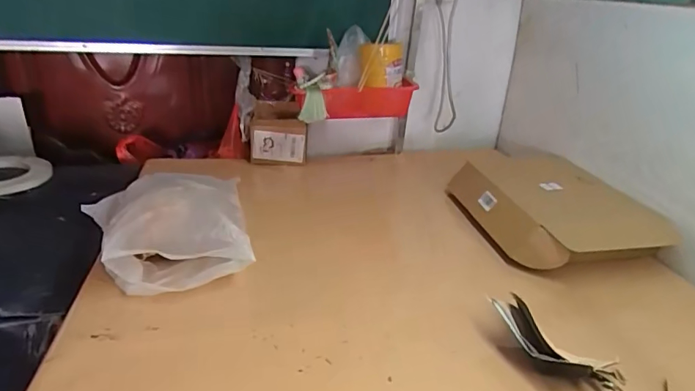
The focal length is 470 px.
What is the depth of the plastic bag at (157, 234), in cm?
80.6
